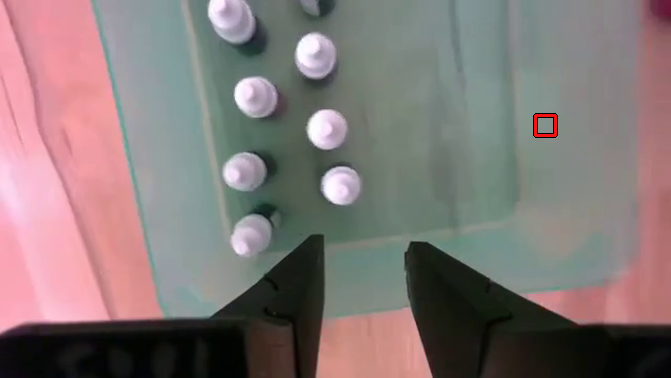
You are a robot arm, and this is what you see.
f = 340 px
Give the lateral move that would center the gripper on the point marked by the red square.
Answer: Right 0.104 m
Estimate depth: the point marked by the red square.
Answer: 0.186 m
